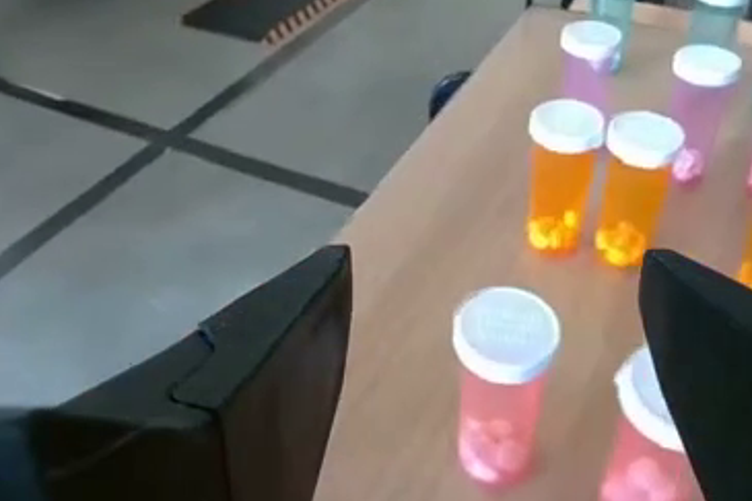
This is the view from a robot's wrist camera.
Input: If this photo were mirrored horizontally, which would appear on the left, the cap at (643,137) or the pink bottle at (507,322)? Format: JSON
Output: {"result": "the cap"}
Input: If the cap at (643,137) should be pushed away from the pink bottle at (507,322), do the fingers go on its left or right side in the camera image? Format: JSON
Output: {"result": "left"}
